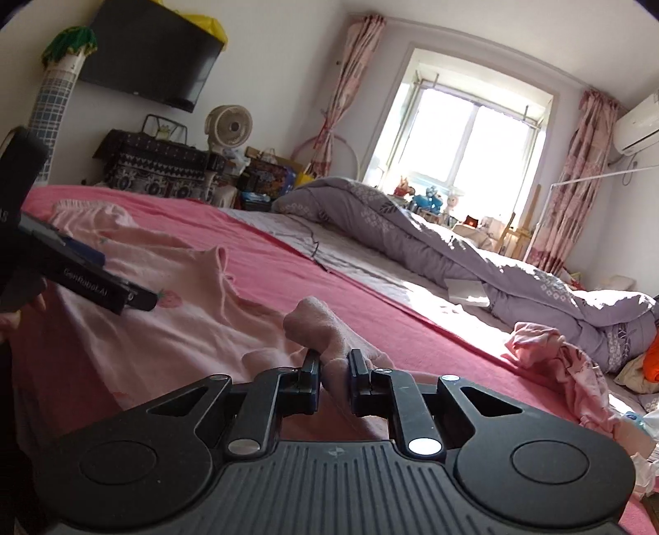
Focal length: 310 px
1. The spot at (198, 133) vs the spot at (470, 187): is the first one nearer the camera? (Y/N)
Y
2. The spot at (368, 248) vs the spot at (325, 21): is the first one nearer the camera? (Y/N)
Y
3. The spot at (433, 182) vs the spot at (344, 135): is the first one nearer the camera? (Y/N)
N
